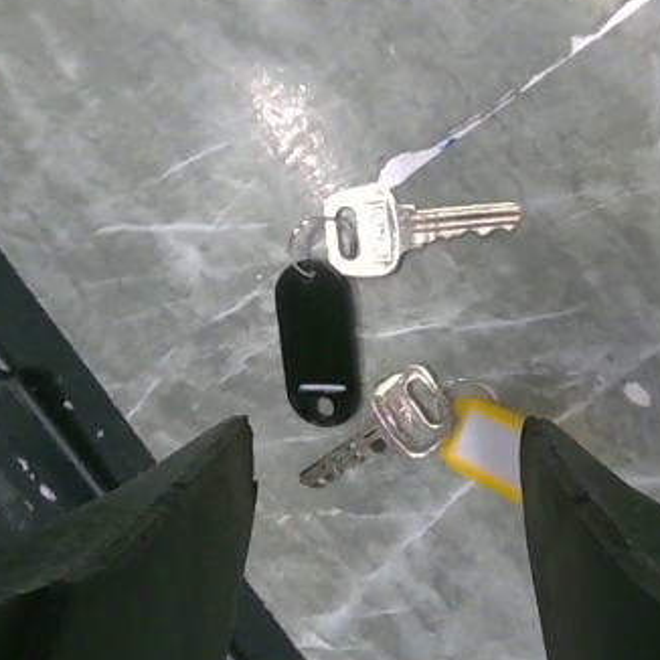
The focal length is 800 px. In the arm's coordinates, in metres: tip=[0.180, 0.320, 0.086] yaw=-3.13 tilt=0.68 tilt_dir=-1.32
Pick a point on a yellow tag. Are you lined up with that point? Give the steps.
Yellow tag: at (484, 444)
Where the gripper would land if lowered vertically: (447, 347)
Offset right in the image ≈ 0.012 m
Offset up in the image ≈ -0.025 m
Image right, in the arm's axes = (cos(yaw), sin(yaw)) = (cos(-3.13), sin(-3.13)) = (-1.000, -0.012)
Image up, in the arm's axes = (-sin(yaw), cos(yaw)) = (0.012, -1.000)
Move = offset right × image right + offset up × image up = 0.012 × (-1.000, -0.012) + (-0.025) × (0.012, -1.000) = (-0.012, 0.025) m
New position = tip + move = (0.180, 0.320) + (-0.012, 0.025) = (0.168, 0.345) m
Distance to move = √((-0.012)² + 0.025²) = 0.028 m
Lined up (within 0.02 m)? 0.028 ≥ 0.02, so no
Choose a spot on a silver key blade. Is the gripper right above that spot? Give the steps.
Silver key blade: at (426, 225)
Where the gripper would land if lowered vertically: (447, 347)
Offset right in the image ≈ -0.007 m
Offset up in the image ≈ 0.034 m
Image right, in the arm's axes = (cos(yaw), sin(yaw)) = (cos(-3.13), sin(-3.13)) = (-1.000, -0.012)
Image up, in the arm's axes = (-sin(yaw), cos(yaw)) = (0.012, -1.000)
Move = offset right × image right + offset up × image up = -0.007 × (-1.000, -0.012) + 0.034 × (0.012, -1.000) = (0.007, -0.034) m
New position = tip + move = (0.180, 0.320) + (0.007, -0.034) = (0.187, 0.286) m
Distance to move = √(0.007² + (-0.034)²) = 0.035 m
Lined up (within 0.02 m)? 0.035 ≥ 0.02, so no
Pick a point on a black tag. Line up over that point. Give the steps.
Black tag: at (312, 302)
Where the gripper would land if lowered vertically: (447, 347)
Offset right in the image ≈ -0.038 m
Offset up in the image ≈ 0.012 m
Image right, in the arm's axes = (cos(yaw), sin(yaw)) = (cos(-3.13), sin(-3.13)) = (-1.000, -0.012)
Image up, in the arm's axes = (-sin(yaw), cos(yaw)) = (0.012, -1.000)
Move = offset right × image right + offset up × image up = -0.038 × (-1.000, -0.012) + 0.012 × (0.012, -1.000) = (0.038, -0.012) m
New position = tip + move = (0.180, 0.320) + (0.038, -0.012) = (0.218, 0.308) m
Distance to move = √(0.038² + (-0.012)²) = 0.040 m
Lined up before moving (within 0.02 m)? 0.040 ≥ 0.02, so no
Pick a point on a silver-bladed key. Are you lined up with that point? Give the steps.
Silver-bladed key: at (371, 229)
Where the gripper would land if lowered vertically: (447, 347)
Offset right in the image ≈ -0.022 m
Offset up in the image ≈ 0.032 m
Image right, in the arm's axes = (cos(yaw), sin(yaw)) = (cos(-3.13), sin(-3.13)) = (-1.000, -0.012)
Image up, in the arm's axes = (-sin(yaw), cos(yaw)) = (0.012, -1.000)
Move = offset right × image right + offset up × image up = -0.022 × (-1.000, -0.012) + 0.032 × (0.012, -1.000) = (0.022, -0.032) m
New position = tip + move = (0.180, 0.320) + (0.022, -0.032) = (0.202, 0.288) m
Distance to move = √(0.022² + (-0.032)²) = 0.039 m
Lined up (within 0.02 m)? 0.039 ≥ 0.02, so no
